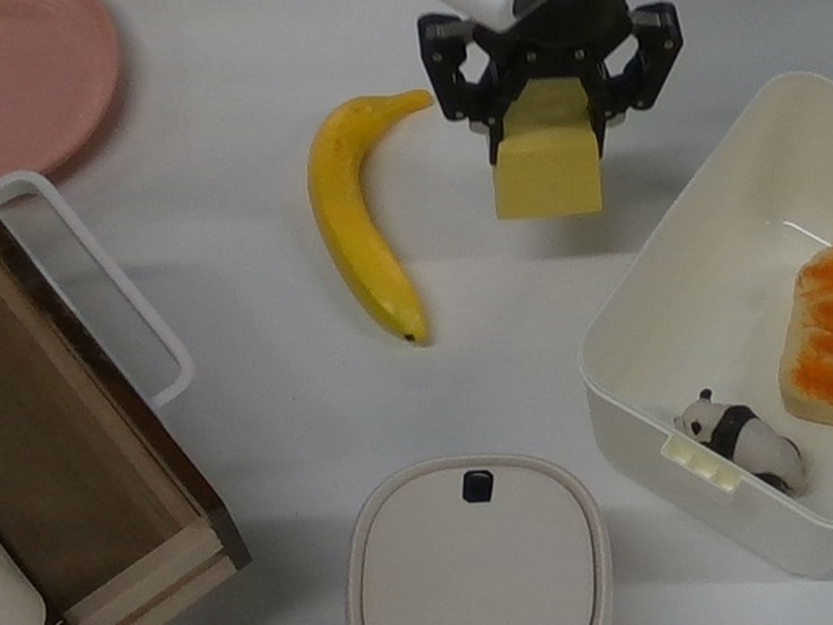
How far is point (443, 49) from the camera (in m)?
0.753
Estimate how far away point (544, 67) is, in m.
0.778
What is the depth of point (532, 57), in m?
0.758
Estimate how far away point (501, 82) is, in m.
0.776
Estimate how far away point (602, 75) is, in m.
0.781
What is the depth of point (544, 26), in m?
0.716
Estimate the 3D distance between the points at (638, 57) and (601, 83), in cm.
3.1
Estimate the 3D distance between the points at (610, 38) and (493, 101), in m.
0.076
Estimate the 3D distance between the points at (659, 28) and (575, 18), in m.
0.072
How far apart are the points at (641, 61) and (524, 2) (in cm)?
15.4
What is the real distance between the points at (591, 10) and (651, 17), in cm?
6.8
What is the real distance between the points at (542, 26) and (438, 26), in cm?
7.1
